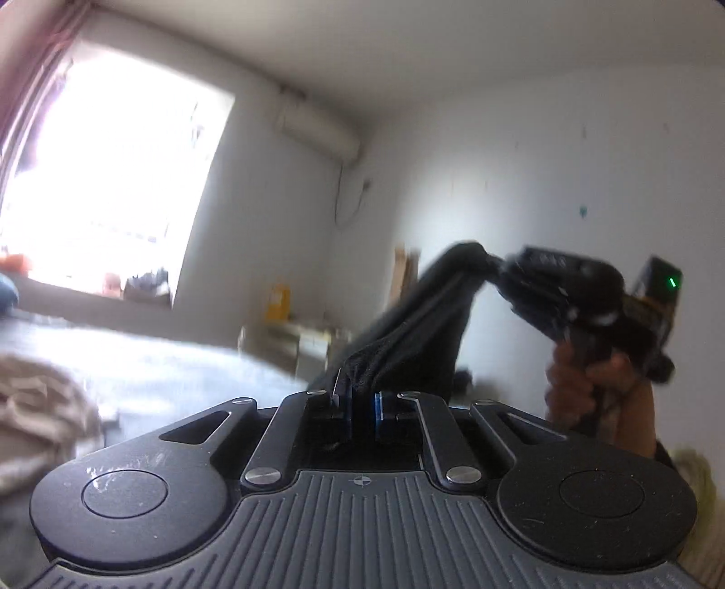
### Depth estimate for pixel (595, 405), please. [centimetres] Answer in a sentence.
The estimated depth of pixel (595, 405) from the camera is 21.5 cm.

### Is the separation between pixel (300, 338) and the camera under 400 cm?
Yes.

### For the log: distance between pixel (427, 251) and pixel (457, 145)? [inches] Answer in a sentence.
A straight line from pixel (427, 251) to pixel (457, 145) would be 31.3 in long.

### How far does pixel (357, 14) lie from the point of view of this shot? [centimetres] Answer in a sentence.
The range from the camera to pixel (357, 14) is 155.8 cm.

